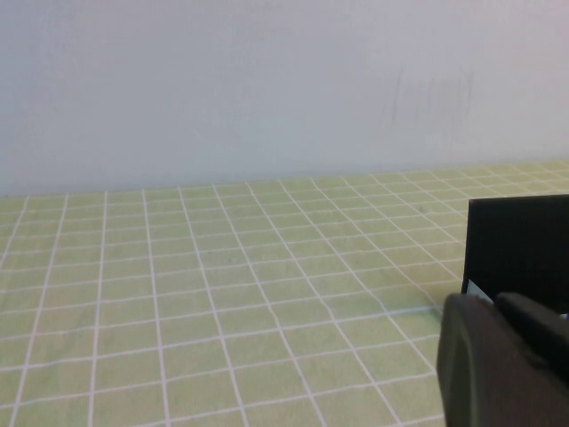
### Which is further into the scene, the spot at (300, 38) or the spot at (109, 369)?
the spot at (300, 38)

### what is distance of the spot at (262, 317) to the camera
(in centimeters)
46.3 centimetres

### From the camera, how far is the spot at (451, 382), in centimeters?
10.5 centimetres

